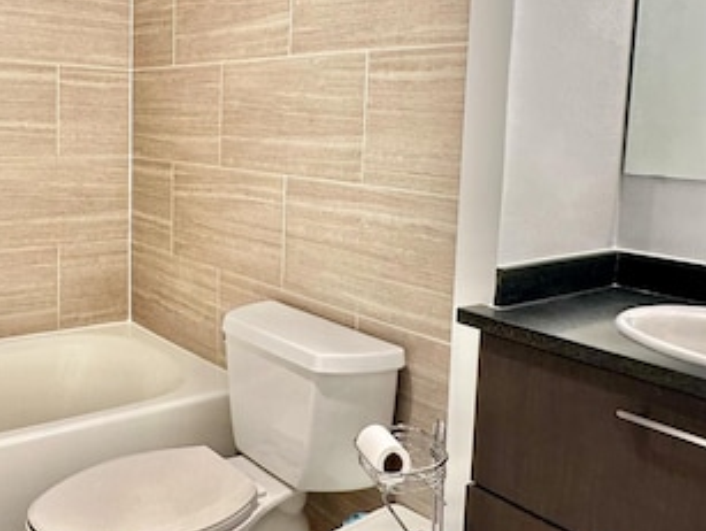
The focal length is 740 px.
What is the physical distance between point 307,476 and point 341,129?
853 millimetres

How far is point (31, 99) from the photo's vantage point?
2.39m

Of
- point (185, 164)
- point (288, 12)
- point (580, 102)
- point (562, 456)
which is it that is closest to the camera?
point (562, 456)

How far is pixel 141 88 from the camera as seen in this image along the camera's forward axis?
103 inches

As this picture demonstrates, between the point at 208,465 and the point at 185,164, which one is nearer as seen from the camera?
the point at 208,465

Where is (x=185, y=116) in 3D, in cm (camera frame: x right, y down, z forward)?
(-57, -50, 241)

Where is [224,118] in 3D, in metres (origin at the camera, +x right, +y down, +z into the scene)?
(-0.40, -0.46, 2.25)

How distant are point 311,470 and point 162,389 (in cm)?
76

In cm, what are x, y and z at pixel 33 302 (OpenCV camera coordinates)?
(-113, 13, 253)

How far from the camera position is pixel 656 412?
1.22 m

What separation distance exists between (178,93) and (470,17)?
4.04 feet

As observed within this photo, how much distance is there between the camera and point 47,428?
186 centimetres

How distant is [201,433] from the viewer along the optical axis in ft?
7.04

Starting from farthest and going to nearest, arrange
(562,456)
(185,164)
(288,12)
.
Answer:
(185,164)
(288,12)
(562,456)

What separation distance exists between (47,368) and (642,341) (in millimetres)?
1952

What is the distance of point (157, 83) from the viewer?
253 centimetres

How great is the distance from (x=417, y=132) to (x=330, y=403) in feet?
2.16

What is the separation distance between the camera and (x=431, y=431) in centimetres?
177

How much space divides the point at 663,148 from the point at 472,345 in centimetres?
61

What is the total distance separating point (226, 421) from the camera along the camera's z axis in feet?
7.22

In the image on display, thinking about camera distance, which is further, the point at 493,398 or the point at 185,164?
the point at 185,164

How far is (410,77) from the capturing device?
1.71m
